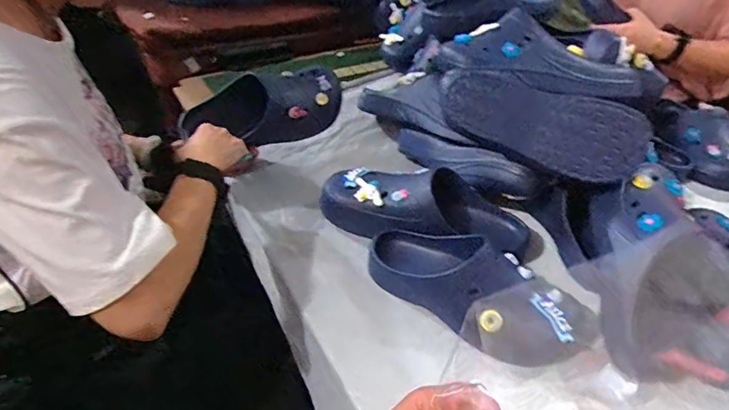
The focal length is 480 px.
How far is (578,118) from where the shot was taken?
64.6cm

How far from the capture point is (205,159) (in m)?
0.569

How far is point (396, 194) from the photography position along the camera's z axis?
677 mm

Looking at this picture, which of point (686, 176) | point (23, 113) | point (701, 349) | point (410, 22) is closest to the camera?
point (23, 113)

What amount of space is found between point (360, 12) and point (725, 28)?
893mm

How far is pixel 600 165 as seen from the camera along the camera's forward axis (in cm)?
64.5

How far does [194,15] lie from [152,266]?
0.741 meters

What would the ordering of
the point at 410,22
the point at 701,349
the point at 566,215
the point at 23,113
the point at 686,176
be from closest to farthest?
1. the point at 23,113
2. the point at 701,349
3. the point at 566,215
4. the point at 686,176
5. the point at 410,22

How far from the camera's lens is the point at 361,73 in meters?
1.111

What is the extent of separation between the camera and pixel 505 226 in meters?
0.694

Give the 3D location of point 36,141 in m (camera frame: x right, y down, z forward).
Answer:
(-0.285, -0.055, 0.414)

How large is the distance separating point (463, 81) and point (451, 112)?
46 millimetres

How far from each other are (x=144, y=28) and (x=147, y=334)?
2.506ft

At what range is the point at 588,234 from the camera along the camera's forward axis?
0.663 metres

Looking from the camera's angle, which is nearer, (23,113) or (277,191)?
(23,113)

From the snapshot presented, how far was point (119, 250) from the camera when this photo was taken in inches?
17.64

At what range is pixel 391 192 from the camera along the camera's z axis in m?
0.684

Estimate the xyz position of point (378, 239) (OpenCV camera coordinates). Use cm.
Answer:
(2.1, 4.9, 67.8)

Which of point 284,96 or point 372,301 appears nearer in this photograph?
point 372,301

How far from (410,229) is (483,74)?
238 mm

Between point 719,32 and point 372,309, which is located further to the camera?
point 719,32

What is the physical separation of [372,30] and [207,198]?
836 mm

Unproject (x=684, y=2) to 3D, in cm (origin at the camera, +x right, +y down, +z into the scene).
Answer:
(79.5, -50.3, 118.6)
